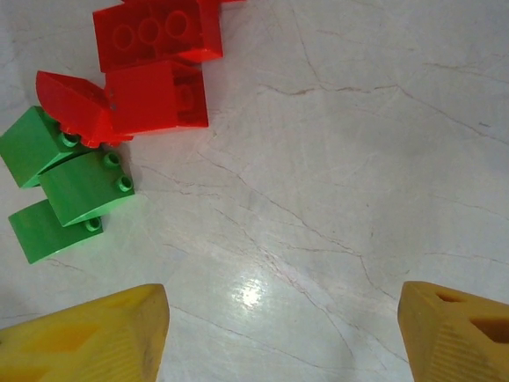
The Euclidean distance from the gripper fingertips to the small red lego at pixel column 172, row 25 is 143 millimetres.
Seen from the wrist camera, the green lego at pixel column 41, row 236 is offset from the fingertips by 140 millimetres left.
Measured from the fingertips, the green brick at pixel column 33, row 144 is 175 millimetres away.
